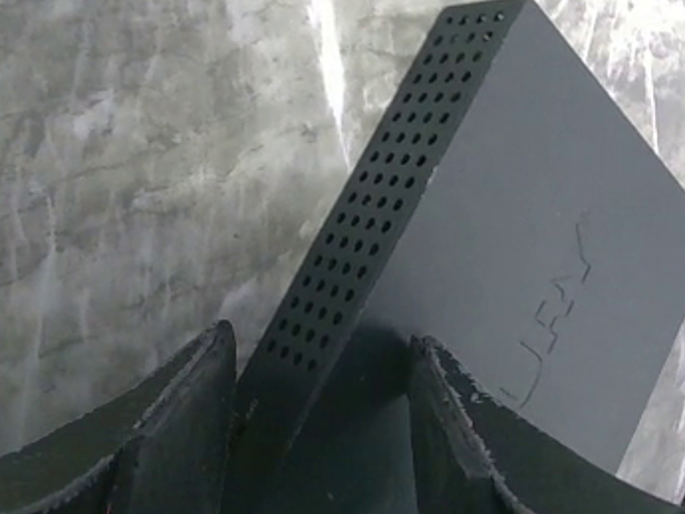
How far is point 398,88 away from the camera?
171 millimetres

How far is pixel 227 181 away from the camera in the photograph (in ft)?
0.496

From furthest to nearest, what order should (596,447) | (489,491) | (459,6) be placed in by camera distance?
(596,447) > (459,6) > (489,491)

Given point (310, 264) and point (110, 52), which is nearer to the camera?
point (110, 52)

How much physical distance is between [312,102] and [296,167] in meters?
0.014

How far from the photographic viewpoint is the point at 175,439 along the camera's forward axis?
10.2cm

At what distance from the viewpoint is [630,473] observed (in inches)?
9.78

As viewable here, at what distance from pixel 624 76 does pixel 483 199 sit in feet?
0.276

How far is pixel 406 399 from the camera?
0.157m

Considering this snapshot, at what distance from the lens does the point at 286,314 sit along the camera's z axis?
157 mm

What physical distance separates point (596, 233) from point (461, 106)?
2.00 inches

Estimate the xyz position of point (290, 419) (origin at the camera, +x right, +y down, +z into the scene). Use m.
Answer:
(-0.010, 0.030, 0.144)

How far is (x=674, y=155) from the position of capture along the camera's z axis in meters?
0.236

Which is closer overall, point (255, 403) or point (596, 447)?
point (255, 403)

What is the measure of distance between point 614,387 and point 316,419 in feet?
0.293

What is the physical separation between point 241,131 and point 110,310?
0.042m

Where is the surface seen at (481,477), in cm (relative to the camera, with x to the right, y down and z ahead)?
(1.4, 2.3, 8.0)

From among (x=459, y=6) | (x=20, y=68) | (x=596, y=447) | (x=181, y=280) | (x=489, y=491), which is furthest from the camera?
(x=596, y=447)

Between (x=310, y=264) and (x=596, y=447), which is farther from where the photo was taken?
(x=596, y=447)

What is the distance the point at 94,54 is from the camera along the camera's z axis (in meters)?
0.133

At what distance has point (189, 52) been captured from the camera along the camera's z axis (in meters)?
0.143

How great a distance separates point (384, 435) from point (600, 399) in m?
0.068

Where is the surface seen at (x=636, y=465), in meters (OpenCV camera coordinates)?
(0.095, 0.068, 0.250)
